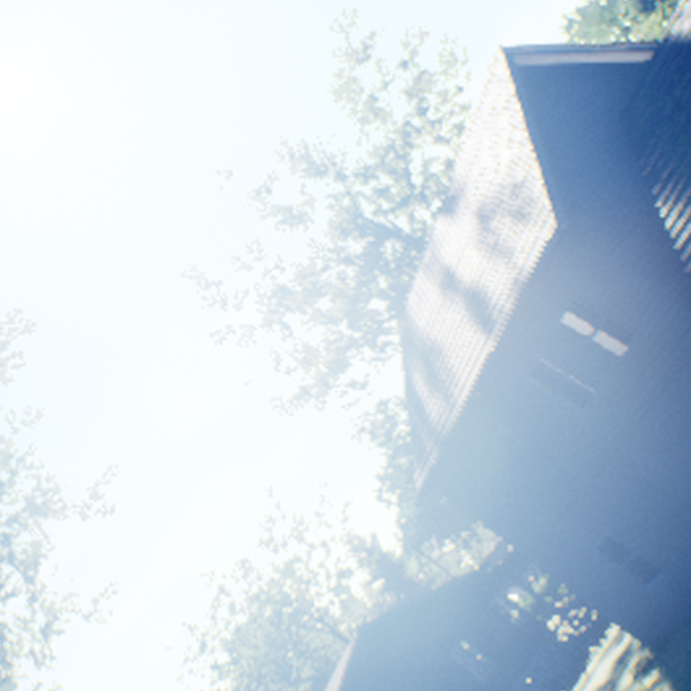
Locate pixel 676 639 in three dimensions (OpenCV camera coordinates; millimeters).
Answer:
(7531, 6982, 22629)

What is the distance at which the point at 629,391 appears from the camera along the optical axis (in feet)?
66.5

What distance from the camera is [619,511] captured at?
2259 centimetres

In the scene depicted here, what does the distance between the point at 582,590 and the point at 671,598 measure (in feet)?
8.20

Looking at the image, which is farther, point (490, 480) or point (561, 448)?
point (490, 480)

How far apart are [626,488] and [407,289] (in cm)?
1216

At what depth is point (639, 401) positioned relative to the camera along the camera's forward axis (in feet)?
66.5

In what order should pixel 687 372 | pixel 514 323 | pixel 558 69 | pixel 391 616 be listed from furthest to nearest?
pixel 391 616 → pixel 558 69 → pixel 514 323 → pixel 687 372

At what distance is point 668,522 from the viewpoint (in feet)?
71.7

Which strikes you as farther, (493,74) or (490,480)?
(490,480)

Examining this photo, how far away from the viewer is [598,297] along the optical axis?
19.3 meters

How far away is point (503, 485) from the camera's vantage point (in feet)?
80.7

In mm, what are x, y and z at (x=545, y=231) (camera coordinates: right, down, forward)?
(3975, -2465, 18969)

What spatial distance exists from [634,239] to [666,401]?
3.54 meters

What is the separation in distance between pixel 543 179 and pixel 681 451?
21.9ft

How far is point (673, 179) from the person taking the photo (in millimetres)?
19760

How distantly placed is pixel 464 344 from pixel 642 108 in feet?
23.0

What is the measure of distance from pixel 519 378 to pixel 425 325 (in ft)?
19.8

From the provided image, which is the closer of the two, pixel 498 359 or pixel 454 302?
pixel 498 359

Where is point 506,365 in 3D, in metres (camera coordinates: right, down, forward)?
(3.66, 0.42, 21.97)

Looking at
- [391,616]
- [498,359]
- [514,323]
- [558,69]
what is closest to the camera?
[514,323]

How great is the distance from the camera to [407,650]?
35.6 meters

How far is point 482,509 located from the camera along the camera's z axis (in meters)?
25.7
